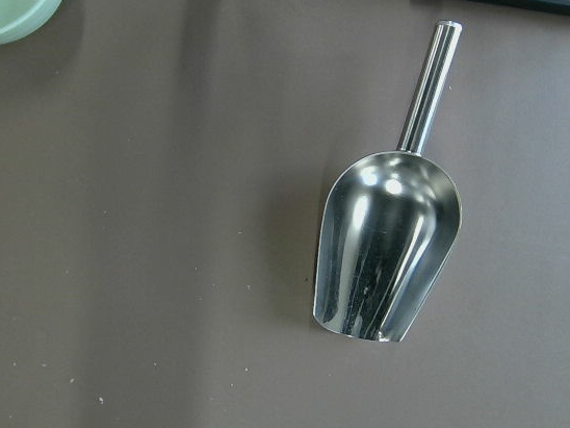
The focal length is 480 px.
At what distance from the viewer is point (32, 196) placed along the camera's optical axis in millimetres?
371

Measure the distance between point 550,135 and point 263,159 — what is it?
23.2 centimetres

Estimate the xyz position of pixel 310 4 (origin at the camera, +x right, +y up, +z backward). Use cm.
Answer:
(2.0, 16.7, -38.0)

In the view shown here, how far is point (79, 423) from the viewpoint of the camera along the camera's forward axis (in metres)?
0.372

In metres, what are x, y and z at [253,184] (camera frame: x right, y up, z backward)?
(-0.025, 0.023, -0.378)

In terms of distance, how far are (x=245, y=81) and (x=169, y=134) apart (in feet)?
0.242

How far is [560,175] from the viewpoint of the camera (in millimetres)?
388

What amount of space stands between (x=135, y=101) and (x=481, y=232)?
0.959 feet

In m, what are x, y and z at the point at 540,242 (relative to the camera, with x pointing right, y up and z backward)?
(0.204, -0.022, -0.388)

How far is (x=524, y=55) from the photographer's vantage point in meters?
0.387

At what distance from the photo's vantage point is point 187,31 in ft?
1.234

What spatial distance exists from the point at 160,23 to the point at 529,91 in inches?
11.84

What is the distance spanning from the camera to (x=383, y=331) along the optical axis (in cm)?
37.0

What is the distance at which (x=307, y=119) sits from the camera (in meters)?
0.380

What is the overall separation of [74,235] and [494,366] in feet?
1.132

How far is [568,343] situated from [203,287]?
0.293 metres

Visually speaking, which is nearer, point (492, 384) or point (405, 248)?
point (405, 248)

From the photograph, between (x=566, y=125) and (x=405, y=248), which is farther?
(x=566, y=125)

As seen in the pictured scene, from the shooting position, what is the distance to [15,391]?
37.0cm

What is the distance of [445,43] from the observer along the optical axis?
0.327 meters
